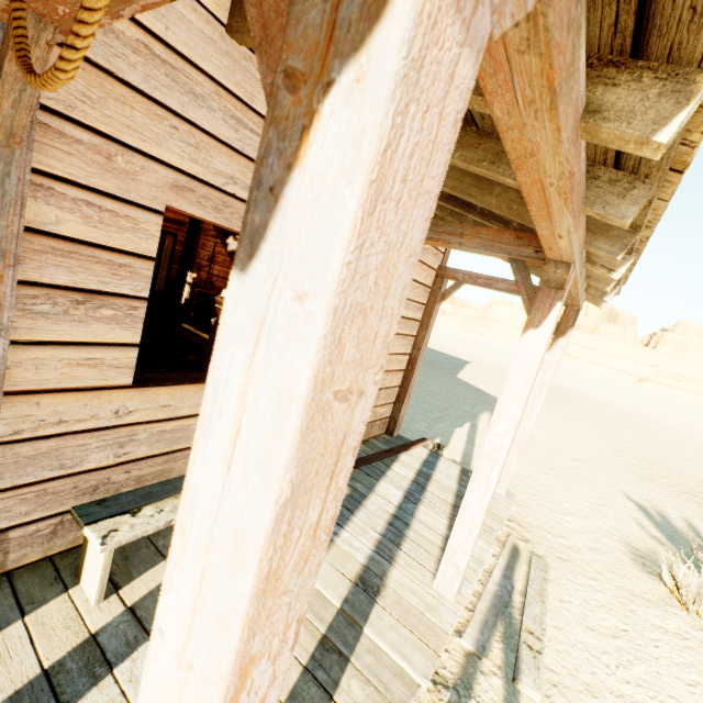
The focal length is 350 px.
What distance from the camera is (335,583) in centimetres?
257

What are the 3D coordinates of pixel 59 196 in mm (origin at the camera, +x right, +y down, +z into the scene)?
(-1382, -737, 1666)

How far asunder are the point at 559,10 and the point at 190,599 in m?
1.18

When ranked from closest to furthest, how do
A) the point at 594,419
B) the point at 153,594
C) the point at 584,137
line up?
1. the point at 584,137
2. the point at 153,594
3. the point at 594,419

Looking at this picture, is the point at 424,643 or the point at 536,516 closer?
the point at 424,643

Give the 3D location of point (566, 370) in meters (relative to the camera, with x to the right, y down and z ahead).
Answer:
(33.72, 3.02, 55.19)

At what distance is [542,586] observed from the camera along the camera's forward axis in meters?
3.78

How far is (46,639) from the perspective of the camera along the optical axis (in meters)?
1.75

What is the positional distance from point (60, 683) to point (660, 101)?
314cm

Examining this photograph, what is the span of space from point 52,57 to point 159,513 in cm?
234

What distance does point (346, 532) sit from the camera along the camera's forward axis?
3152 mm

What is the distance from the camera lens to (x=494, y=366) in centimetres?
2781

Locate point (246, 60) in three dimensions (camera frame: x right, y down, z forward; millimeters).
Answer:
(-640, -1773, 2145)

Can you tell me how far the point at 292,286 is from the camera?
408 millimetres

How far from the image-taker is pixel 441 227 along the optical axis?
283 cm

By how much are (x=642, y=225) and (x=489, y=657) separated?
3.33 m

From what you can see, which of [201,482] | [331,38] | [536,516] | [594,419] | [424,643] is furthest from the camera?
[594,419]

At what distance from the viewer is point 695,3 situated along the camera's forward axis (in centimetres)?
77

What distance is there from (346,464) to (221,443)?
0.62ft

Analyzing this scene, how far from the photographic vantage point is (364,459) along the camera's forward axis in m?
4.58

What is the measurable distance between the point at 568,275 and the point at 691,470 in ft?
46.6

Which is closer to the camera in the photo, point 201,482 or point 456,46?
point 456,46

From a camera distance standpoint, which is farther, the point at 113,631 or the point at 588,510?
the point at 588,510
